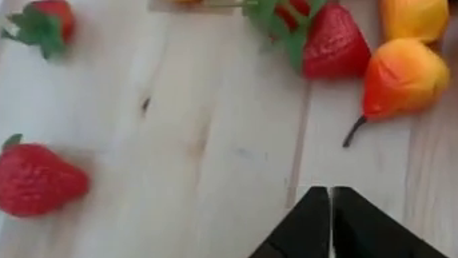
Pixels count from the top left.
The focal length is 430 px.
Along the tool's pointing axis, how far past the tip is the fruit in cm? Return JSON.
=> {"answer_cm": 6.2}
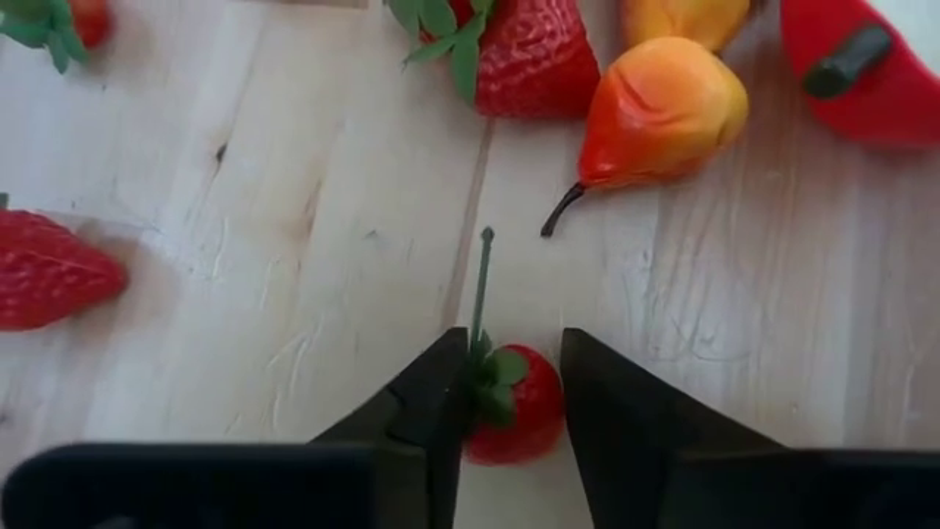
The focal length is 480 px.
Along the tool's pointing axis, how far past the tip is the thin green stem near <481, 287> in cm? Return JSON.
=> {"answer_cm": 1.3}
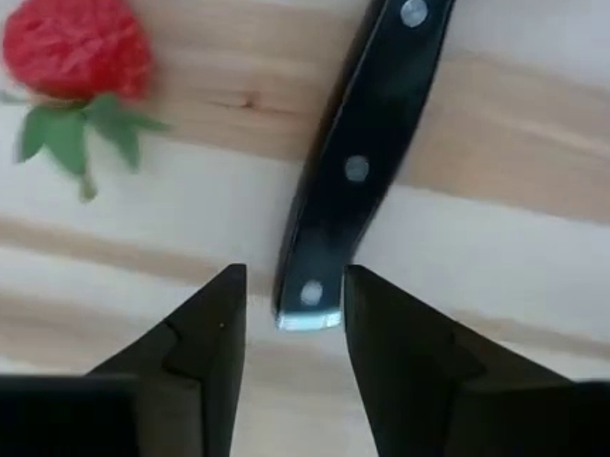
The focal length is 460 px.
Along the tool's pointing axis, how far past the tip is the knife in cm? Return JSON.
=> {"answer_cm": 1.5}
